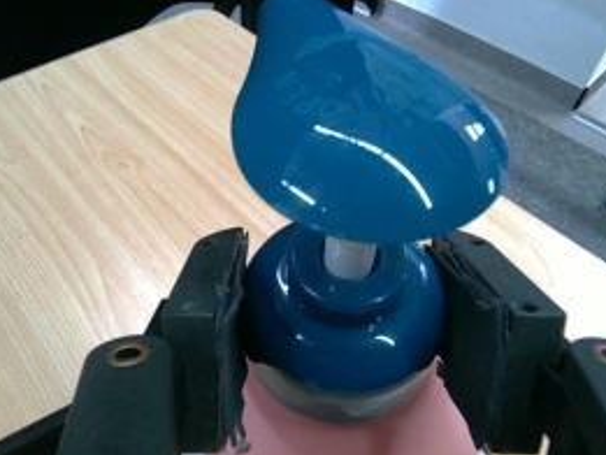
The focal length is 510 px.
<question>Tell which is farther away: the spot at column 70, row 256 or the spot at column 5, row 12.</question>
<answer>The spot at column 5, row 12.</answer>
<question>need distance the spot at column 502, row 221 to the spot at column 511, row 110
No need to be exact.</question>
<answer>49 inches.</answer>
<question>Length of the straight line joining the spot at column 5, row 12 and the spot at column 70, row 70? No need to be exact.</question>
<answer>33 inches.</answer>
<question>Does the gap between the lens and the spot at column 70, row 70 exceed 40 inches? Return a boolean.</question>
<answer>False</answer>
